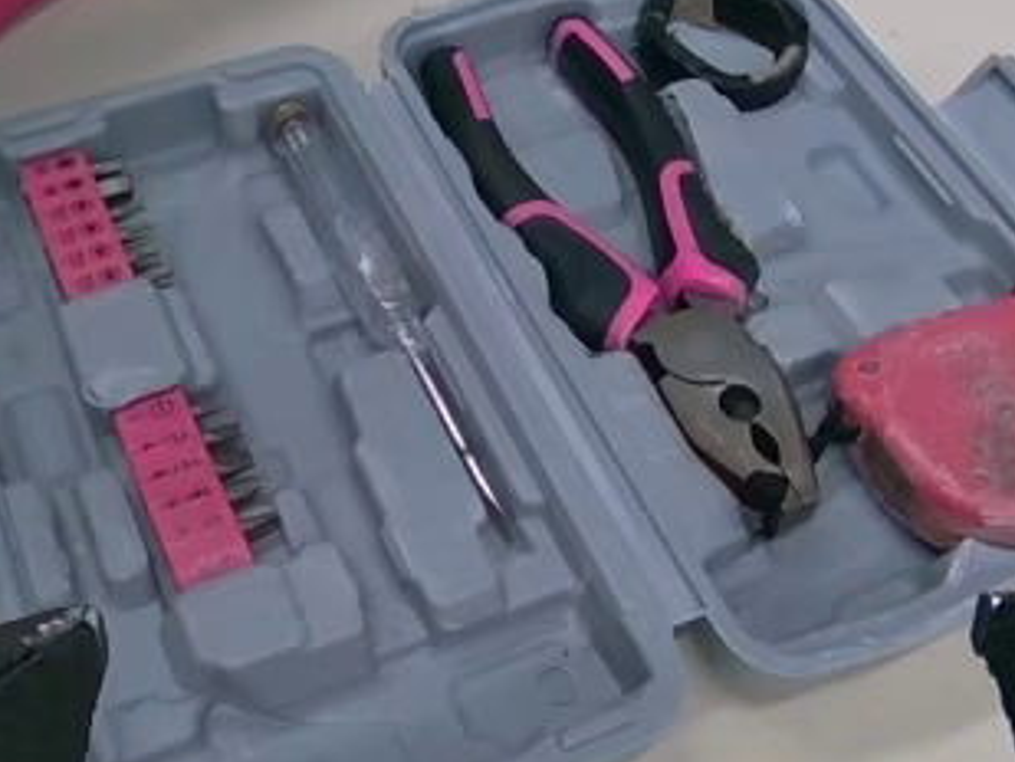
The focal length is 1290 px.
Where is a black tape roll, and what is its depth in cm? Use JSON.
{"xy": [744, 8], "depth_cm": 35.5}
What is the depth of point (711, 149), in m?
0.325
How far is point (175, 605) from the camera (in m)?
0.265
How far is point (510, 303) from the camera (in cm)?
29.9
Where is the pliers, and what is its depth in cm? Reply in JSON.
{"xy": [721, 382], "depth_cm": 28.8}
